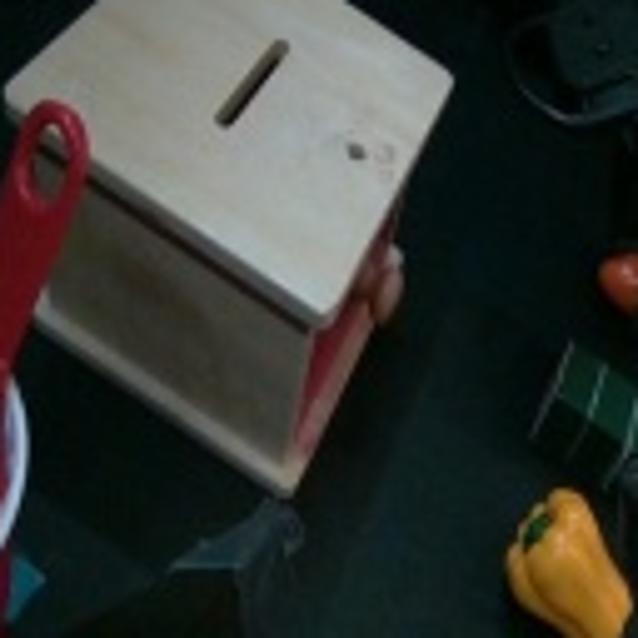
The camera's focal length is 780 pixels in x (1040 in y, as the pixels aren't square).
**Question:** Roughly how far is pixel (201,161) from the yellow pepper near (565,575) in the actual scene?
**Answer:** 22.2 cm.

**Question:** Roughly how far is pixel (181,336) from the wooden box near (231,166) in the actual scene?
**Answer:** 6.7 cm.

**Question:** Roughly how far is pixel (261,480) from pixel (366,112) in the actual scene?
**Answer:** 14.8 cm.

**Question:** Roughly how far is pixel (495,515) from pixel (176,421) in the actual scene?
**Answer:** 17.3 cm.

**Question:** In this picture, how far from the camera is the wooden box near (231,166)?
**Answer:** 36.0 cm.

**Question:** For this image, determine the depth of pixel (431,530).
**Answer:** 40.4 cm.

